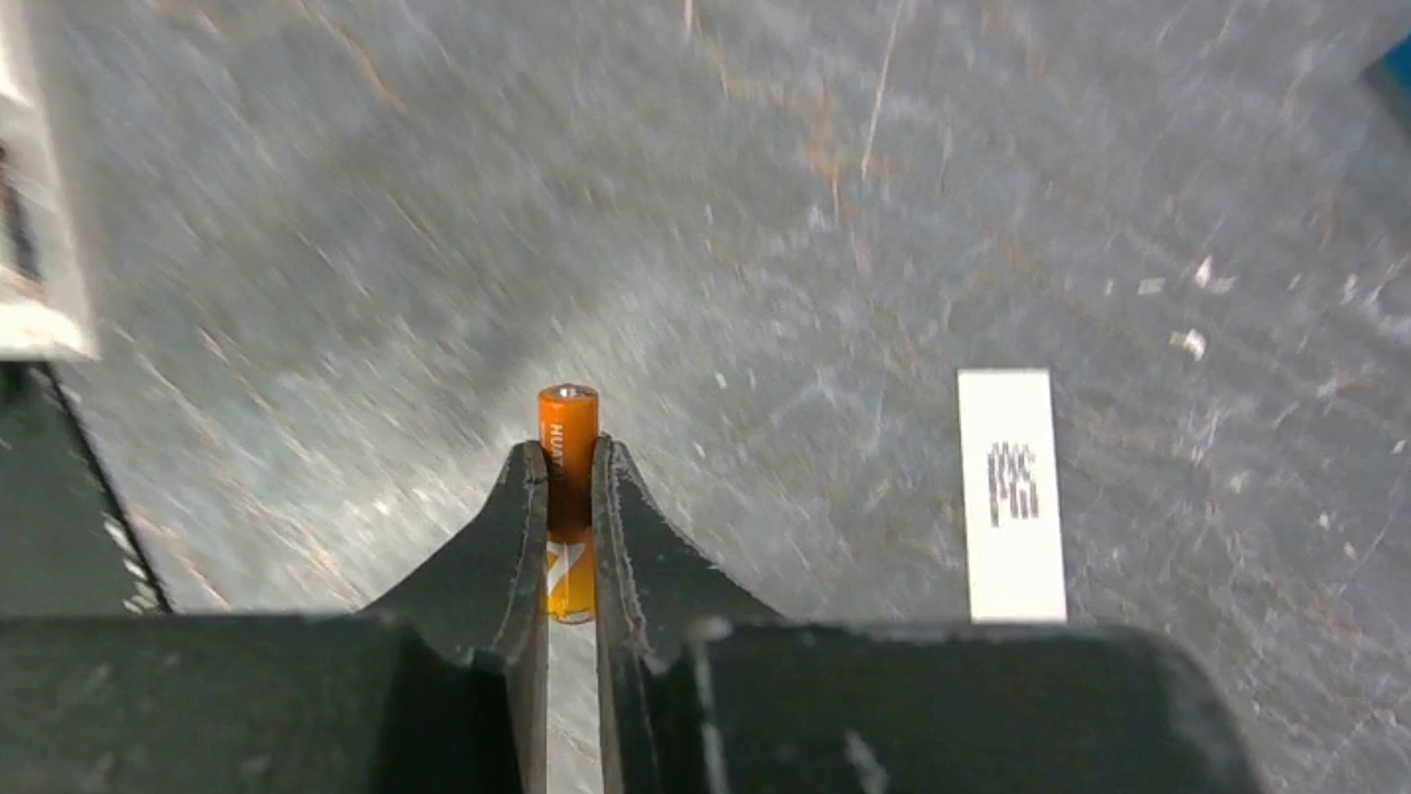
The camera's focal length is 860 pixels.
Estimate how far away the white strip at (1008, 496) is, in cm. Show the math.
Actual size ≈ 2.8 cm
Edges: (965, 499), (1056, 494)
Apparent size = √((1056 − 965)² + (499 − 494)²) = 91 px
Depth = focal length × actual size ÷ apparent size = 860 × 2.8 ÷ 91 = 26.5 cm
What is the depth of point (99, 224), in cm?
36.6
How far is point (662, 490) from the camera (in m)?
0.302
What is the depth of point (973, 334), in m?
0.294
